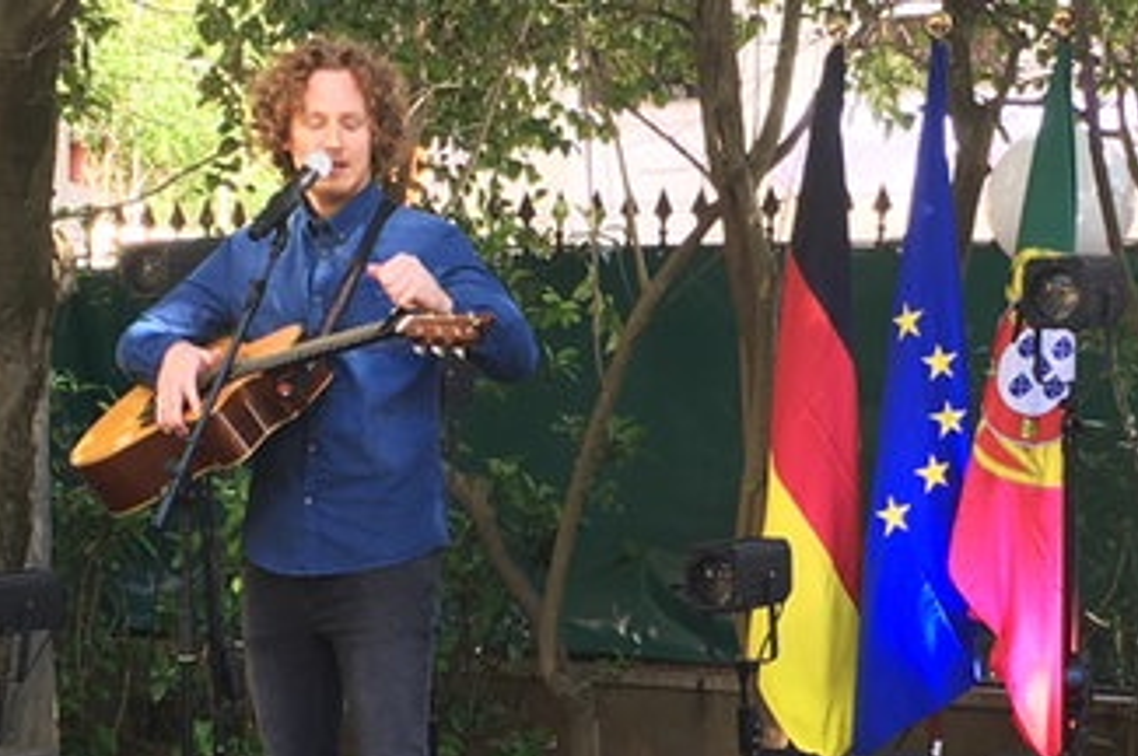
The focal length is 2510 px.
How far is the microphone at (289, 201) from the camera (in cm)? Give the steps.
Edges: (325, 154), (254, 239)
Physical size parallel to the image plane ≈ 16.3 cm
Apparent size = √((325 − 254)² + (239 − 154)²) = 111 px
Depth = focal length × physical size / apparent size = 2510 × 16.3 / 111 = 368.6 cm
